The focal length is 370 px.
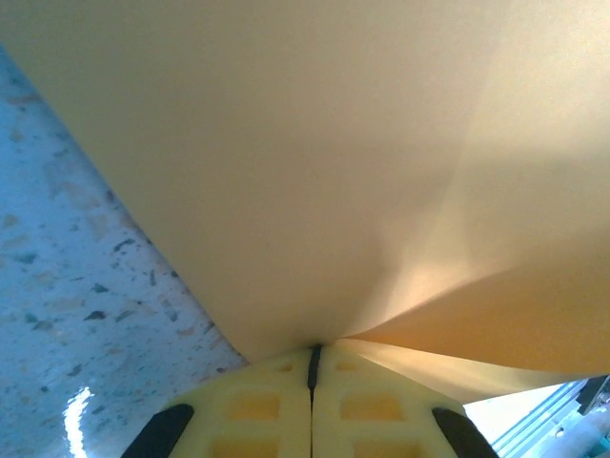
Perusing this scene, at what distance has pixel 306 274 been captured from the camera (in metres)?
0.08

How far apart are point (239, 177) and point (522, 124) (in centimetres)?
7.3

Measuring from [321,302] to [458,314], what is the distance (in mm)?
51

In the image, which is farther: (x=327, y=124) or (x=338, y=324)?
(x=338, y=324)

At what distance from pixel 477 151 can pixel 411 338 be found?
0.05 m

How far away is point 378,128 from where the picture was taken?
0.07m

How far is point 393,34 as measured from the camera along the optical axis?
0.203ft

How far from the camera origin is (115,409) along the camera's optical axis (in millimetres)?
68

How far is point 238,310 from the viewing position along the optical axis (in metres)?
0.07

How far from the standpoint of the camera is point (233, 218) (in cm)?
6.3

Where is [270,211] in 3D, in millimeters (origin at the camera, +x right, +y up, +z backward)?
(-6, 3, -66)

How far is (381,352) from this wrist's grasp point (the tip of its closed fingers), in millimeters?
23

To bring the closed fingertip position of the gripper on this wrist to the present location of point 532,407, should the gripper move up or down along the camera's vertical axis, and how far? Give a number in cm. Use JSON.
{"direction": "down", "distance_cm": 8.9}

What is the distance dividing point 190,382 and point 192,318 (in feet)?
0.06

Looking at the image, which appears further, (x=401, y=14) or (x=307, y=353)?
(x=307, y=353)

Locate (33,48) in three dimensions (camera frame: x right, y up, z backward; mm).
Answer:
(-29, 20, -40)

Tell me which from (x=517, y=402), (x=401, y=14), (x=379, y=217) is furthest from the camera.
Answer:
(x=517, y=402)

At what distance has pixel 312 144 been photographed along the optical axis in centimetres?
6.5

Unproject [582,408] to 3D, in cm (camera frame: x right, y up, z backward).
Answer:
(25.8, -16.7, -34.1)

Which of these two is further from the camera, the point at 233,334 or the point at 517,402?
the point at 517,402

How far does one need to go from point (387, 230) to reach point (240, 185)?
1.48 inches

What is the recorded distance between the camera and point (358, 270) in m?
0.09

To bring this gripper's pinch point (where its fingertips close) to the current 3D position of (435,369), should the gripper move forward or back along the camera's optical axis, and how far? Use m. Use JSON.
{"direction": "forward", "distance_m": 0.027}

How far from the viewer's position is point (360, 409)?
0.210 ft

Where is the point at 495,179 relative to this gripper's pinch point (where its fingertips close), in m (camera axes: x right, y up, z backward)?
(0.048, 0.047, -0.003)

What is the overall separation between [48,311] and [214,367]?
0.03 m

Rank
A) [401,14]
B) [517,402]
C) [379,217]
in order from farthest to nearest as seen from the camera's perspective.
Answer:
1. [517,402]
2. [379,217]
3. [401,14]
